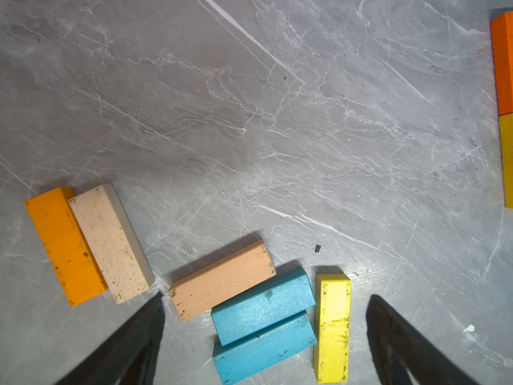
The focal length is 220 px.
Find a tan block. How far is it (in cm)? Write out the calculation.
Pixel: (221, 279)
Opposite edges: (174, 305), (270, 256)
Span in pixels = sqrt((270 - 174)^2 + (305 - 256)^2) = 108 px
Actual span ≈ 8.8 cm
Depth = focal length * actual span / span in pixels = 220 * 8.8 / 108 = 17.9 cm
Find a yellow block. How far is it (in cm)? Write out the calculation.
Pixel: (332, 328)
Opposite edges: (316, 328), (349, 329)
Span in pixels = sqrt((349 - 316)^2 + (329 - 328)^2) = 33 px
Actual span ≈ 3.2 cm
Depth = focal length * actual span / span in pixels = 220 * 3.2 / 33 = 21.3 cm
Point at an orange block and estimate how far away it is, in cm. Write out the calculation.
Pixel: (63, 244)
Opposite edges: (46, 192), (93, 297)
Span in pixels = sqrt((93 - 46)^2 + (297 - 192)^2) = 115 px
Actual span ≈ 8.7 cm
Depth = focal length * actual span / span in pixels = 220 * 8.7 / 115 = 16.6 cm
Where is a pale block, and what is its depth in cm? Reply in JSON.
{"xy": [110, 241], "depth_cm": 18.1}
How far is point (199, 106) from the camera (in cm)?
20.0
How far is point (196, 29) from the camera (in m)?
0.20
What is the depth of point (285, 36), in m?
0.21
